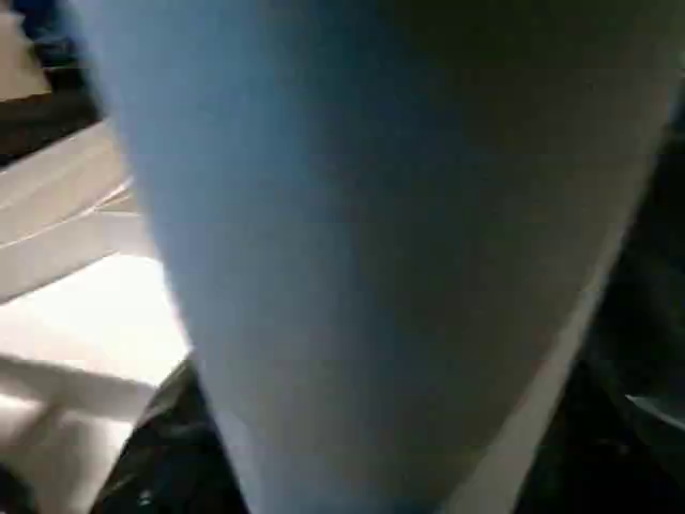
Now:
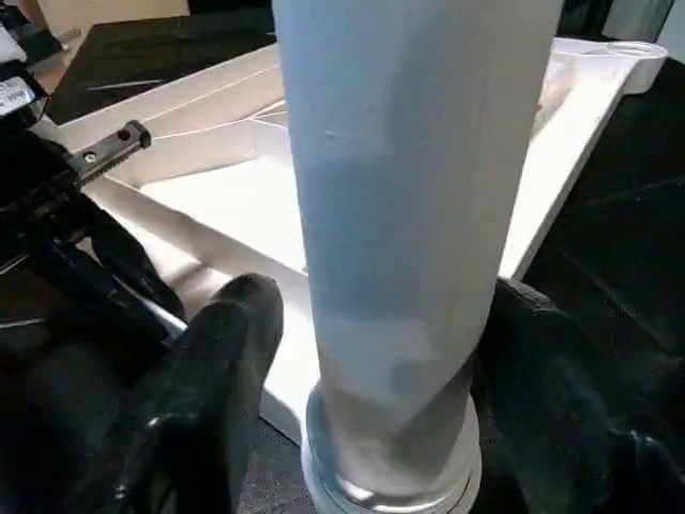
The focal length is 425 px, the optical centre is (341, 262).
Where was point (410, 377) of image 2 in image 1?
moved
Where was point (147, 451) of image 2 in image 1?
on the gripper
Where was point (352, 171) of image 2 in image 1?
moved
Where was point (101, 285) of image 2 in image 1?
out of view
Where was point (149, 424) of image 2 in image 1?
on the gripper
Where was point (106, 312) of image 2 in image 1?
out of view
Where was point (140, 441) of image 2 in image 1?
on the gripper
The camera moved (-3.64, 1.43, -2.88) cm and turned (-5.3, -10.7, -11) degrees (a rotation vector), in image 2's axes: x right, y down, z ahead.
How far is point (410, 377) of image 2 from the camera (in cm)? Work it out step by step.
In image 1: it moved, so can't triangulate
Estimated depth ≈ 7.2 cm
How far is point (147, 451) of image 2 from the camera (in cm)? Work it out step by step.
In image 1: it moves with the camera, so can't triangulate
Estimated depth ≈ 4.8 cm
